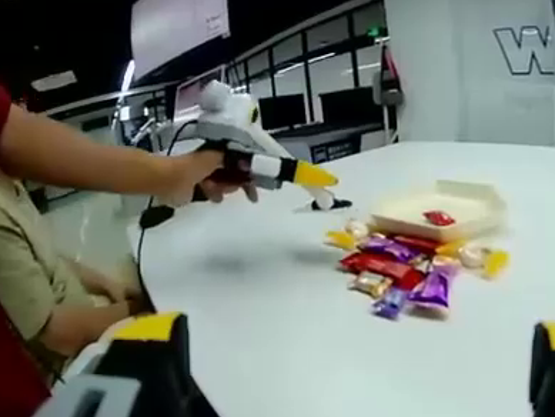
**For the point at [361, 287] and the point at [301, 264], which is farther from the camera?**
The point at [301, 264] is more distant.

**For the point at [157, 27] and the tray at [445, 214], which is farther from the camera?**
The point at [157, 27] is more distant.

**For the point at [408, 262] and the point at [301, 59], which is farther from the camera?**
The point at [301, 59] is more distant.

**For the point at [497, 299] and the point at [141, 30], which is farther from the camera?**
The point at [141, 30] is more distant.

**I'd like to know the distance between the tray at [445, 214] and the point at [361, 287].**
They're about 19.1 cm apart.

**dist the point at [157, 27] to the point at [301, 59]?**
Roughly 364.2 cm.

